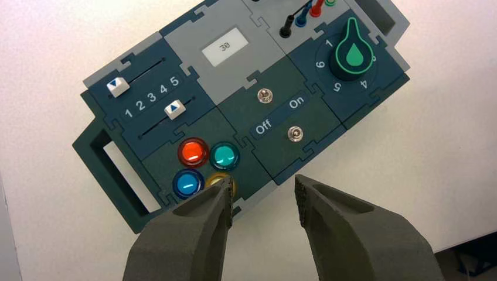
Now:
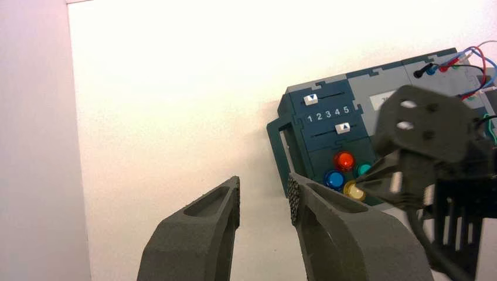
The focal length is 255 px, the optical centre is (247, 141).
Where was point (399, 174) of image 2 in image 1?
moved
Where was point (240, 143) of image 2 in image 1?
hidden
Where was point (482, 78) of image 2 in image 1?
out of view
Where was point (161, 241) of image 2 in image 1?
on the gripper
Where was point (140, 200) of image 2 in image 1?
hidden
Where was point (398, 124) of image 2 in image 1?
moved
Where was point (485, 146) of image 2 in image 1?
moved
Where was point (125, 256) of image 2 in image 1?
[61, 218]
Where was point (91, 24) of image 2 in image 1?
out of view
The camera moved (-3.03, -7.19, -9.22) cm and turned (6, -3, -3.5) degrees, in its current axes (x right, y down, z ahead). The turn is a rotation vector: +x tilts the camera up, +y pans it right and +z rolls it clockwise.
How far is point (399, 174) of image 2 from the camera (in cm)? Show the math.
Match in image 1: it moved, so can't triangulate
Estimated depth ≈ 16.2 cm
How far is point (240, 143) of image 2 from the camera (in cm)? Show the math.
Match in image 1: hidden, so can't triangulate
Estimated depth ≈ 47.2 cm
